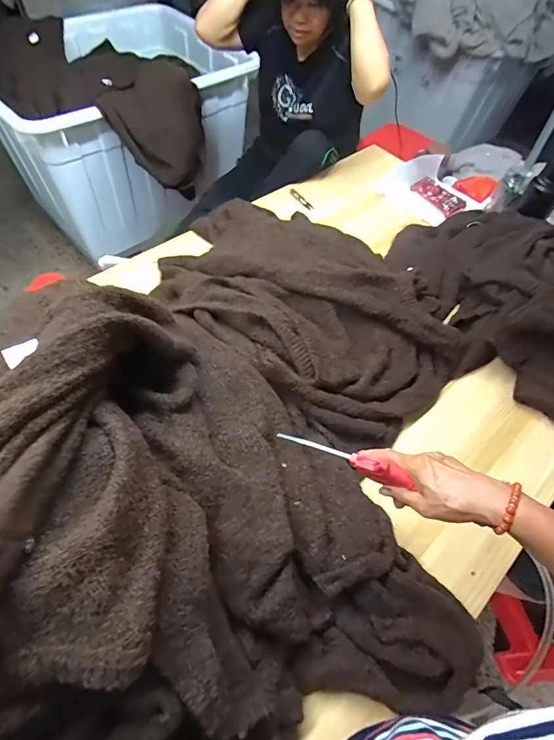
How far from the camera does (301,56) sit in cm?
109.1

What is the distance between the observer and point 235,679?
44.2 centimetres

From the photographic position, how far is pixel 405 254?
1.011m

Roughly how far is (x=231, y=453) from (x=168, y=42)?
208.0cm

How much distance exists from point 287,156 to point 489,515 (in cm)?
113.3

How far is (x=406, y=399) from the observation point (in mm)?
756

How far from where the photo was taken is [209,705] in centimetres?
39.7

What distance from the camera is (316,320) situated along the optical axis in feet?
2.546

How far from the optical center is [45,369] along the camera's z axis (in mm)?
375

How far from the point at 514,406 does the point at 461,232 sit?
0.447 m

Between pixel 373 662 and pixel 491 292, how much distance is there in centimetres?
71.4

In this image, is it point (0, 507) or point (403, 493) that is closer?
point (0, 507)

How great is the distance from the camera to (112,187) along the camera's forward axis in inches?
56.52

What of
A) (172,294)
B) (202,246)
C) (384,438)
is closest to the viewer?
(384,438)

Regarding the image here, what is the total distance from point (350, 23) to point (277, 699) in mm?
1326

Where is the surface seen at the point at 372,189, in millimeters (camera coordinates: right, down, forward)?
(302, -569, 1237)

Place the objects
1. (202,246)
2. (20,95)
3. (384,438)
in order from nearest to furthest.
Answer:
(384,438) < (202,246) < (20,95)

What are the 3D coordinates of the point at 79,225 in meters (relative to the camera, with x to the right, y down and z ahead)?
(-0.746, -0.546, 1.477)

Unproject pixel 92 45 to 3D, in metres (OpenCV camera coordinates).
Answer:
(-0.766, -1.350, 1.630)

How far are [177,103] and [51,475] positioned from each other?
1.307 m

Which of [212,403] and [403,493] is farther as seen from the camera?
[212,403]

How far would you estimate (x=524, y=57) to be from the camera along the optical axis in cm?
154.9

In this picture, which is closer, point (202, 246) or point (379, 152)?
point (202, 246)
